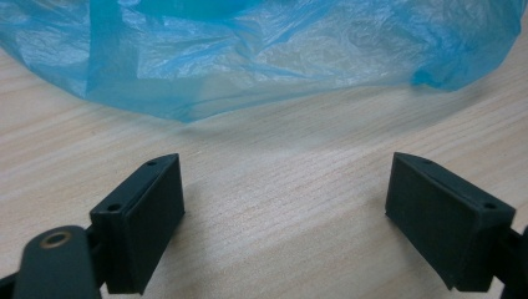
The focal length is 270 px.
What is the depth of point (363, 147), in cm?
12.0
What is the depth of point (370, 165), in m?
0.115
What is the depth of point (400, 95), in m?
0.134
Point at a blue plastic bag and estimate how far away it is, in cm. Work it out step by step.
Location: (262, 50)
Edges: (20, 61), (502, 61)
Size in pixels = 502 - 20 = 482 px
Physical size ~ 23.8 cm
Distance = focal length * physical size / size in pixels = 270 * 23.8 / 482 = 13.3 cm
